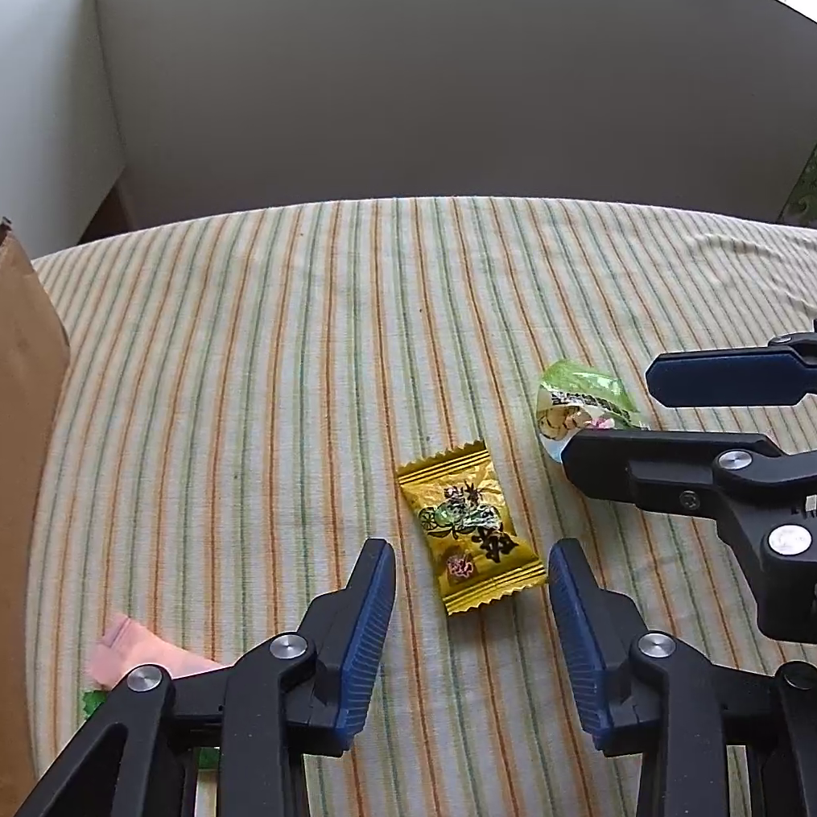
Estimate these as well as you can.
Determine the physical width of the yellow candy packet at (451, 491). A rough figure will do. 0.02 m
